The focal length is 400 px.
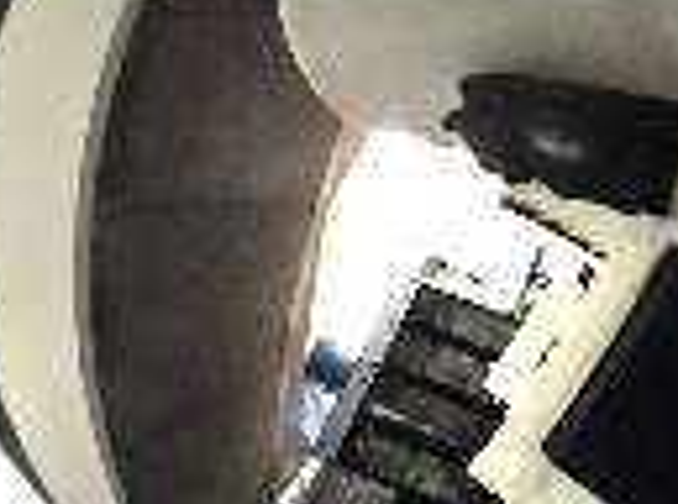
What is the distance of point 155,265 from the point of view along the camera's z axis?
1770mm

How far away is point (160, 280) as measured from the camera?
1.83 meters

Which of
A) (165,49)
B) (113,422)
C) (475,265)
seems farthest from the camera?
(475,265)

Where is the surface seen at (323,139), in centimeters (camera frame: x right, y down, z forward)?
(-10.8, -70.2, 257.2)

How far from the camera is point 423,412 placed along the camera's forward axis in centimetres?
314.3

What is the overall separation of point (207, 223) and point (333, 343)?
2514 millimetres

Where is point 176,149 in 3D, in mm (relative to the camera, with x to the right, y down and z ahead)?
(-663, -439, 1665)

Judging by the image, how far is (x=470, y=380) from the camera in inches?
123.80

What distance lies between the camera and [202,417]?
93.04 inches

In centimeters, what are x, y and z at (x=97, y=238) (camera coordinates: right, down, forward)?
(-90.7, -9.7, 146.3)

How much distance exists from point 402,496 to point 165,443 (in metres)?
1.97

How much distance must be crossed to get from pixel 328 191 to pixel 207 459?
2.01 m

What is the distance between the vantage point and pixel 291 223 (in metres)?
2.61

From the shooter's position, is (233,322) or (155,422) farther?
(233,322)

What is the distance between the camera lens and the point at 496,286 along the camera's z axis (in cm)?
418.0

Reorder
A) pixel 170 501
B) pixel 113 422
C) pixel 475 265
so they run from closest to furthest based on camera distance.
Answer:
pixel 113 422 → pixel 170 501 → pixel 475 265

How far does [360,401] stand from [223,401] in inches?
44.12

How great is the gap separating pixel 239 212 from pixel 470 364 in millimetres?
2255

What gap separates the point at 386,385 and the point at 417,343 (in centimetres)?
46.6

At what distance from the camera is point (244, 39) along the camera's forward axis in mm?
1721

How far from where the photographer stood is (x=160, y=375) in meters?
1.97

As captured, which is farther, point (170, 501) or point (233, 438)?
point (233, 438)
